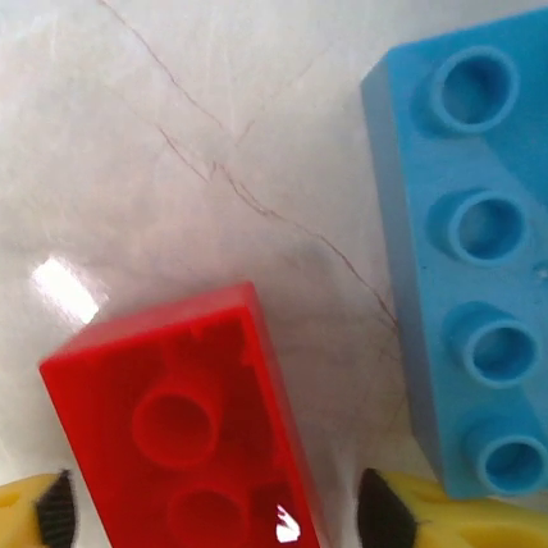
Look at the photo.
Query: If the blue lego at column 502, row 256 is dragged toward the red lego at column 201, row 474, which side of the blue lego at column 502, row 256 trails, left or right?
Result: right
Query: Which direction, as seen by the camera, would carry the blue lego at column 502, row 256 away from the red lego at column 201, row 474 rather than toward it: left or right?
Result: right
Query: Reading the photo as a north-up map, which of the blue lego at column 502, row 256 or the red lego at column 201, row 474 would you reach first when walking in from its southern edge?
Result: the red lego
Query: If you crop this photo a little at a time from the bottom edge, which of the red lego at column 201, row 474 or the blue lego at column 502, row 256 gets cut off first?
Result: the red lego
